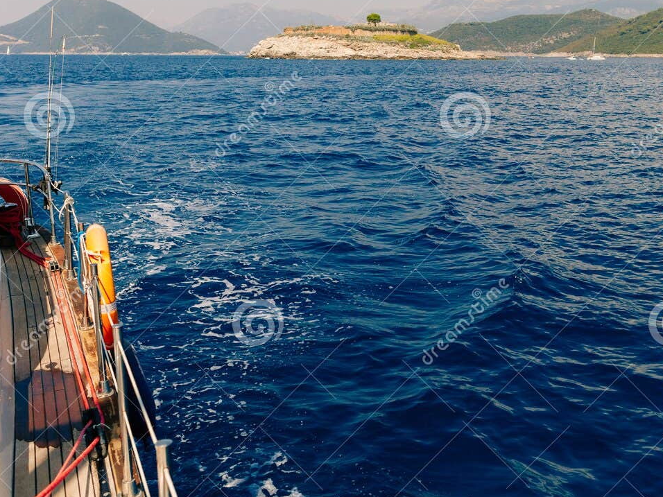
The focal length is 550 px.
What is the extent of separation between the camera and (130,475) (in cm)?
537

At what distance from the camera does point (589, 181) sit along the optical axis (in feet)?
80.7

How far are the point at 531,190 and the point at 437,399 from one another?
1581cm

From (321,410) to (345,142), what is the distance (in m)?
27.2

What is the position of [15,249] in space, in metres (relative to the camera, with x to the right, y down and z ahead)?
(-6.48, 0.00, 11.74)

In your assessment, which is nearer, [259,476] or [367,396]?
[259,476]

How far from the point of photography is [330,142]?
35.2 meters

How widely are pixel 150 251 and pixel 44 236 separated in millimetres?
5018

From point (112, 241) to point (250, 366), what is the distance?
8.96 m

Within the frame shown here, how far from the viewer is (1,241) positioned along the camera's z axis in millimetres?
12022

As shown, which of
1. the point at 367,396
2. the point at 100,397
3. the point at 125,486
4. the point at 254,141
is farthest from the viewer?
the point at 254,141

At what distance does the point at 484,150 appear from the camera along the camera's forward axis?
32701mm

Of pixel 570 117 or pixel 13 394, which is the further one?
pixel 570 117

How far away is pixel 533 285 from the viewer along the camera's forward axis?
14409 millimetres

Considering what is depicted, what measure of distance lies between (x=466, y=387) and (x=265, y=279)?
252 inches

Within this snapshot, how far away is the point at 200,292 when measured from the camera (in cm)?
1415

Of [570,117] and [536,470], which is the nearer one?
[536,470]

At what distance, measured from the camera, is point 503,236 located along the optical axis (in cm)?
1793

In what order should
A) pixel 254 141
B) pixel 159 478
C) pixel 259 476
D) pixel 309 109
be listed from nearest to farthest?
pixel 159 478, pixel 259 476, pixel 254 141, pixel 309 109

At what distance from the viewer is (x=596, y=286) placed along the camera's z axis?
14.2 m

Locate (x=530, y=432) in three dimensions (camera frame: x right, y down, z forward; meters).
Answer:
(3.34, 3.07, 9.10)

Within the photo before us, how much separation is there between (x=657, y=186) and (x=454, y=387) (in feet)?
61.4

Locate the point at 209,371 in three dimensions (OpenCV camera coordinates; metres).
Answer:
(-2.34, 2.37, 10.85)
